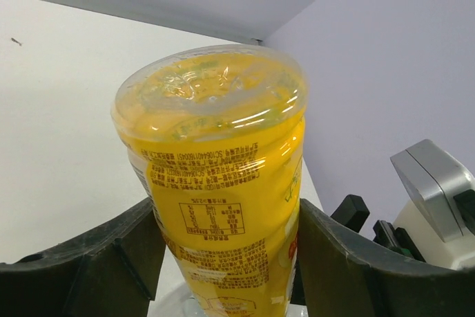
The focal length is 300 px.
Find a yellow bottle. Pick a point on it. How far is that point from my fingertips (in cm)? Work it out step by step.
Where the fingertips would meet: pixel (231, 202), depth: about 14.9 cm
Yellow bottle: pixel (213, 187), depth: about 8.8 cm
Forward = object depth - fingertip depth = 8.8 - 14.9 = -6.1 cm
Right of the fingertips: about -0.3 cm
Down from the fingertips: about -1.1 cm
Distance = sqrt(forward^2 + right^2 + down^2) = sqrt((-6.1)^2 + (-0.3)^2 + (-1.1)^2) = 6.2 cm
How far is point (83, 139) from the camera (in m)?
0.395
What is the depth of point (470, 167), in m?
0.596
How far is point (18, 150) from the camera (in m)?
0.338
